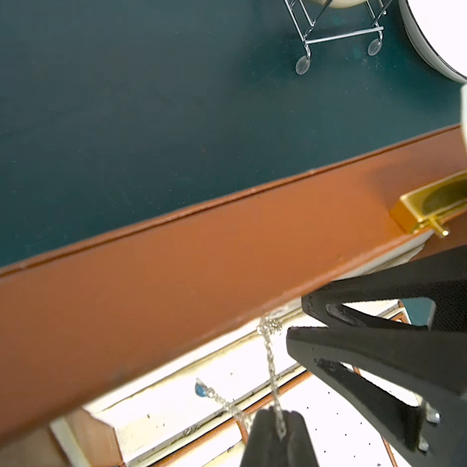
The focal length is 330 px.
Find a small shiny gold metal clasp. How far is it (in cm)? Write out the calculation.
Pixel: (433, 204)
Opposite edges: (427, 185), (447, 234)
Apparent span = √((447 − 427)² + (234 − 185)²) = 53 px
Actual span ≈ 1.4 cm
Distance from the camera = focal length × actual span / apparent span = 330 × 1.4 / 53 = 8.7 cm
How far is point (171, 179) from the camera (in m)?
0.281
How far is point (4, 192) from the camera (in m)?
0.233
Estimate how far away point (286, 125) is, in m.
0.338
